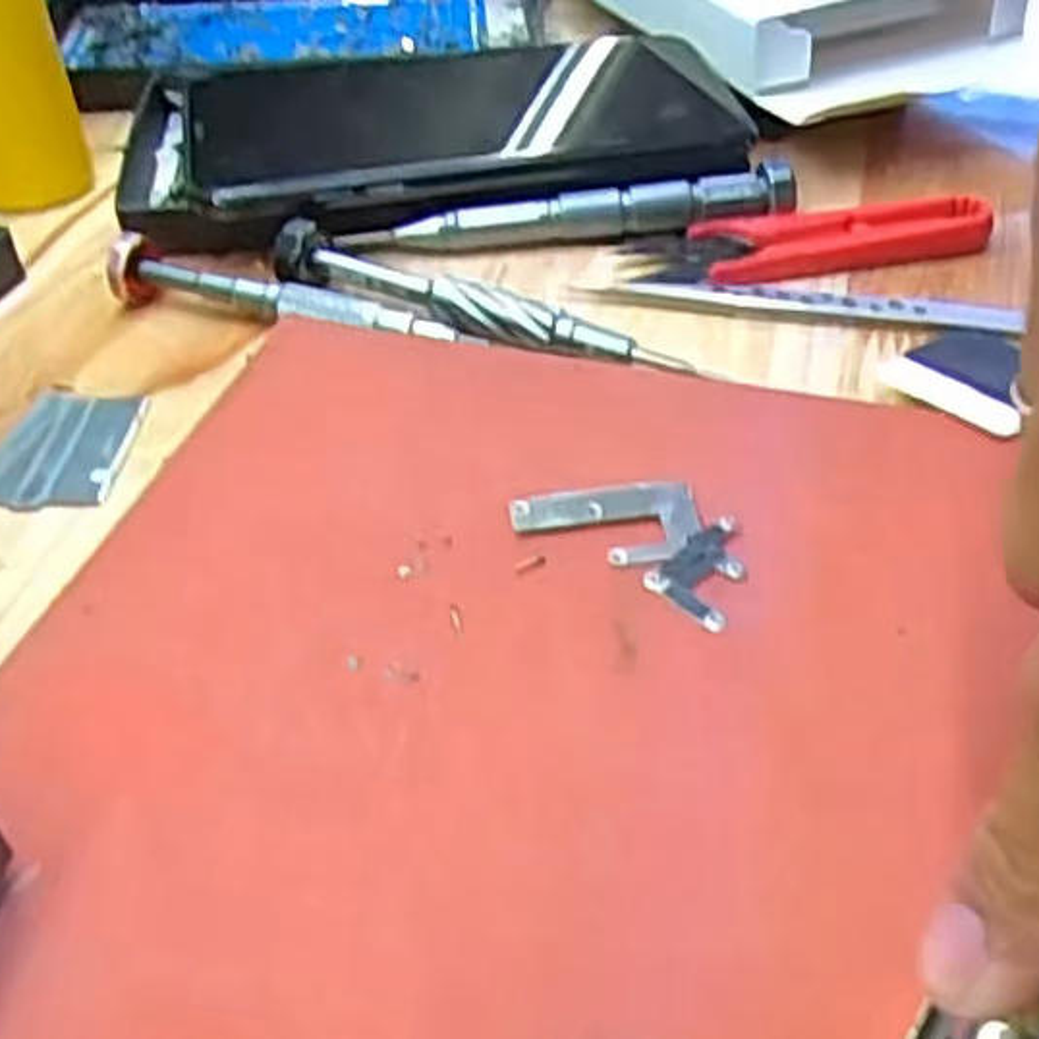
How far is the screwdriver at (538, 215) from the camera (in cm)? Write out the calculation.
Edges: (337, 245), (795, 174)
Real size across the line of sight ≈ 12.5 cm
Size in pixels = √((795 − 337)² + (245 − 174)²) = 463 px
Focal length ≈ 1250 px
Depth = focal length × real size ÷ size in pixels = 1250 × 12.5 ÷ 463 = 33.7 cm
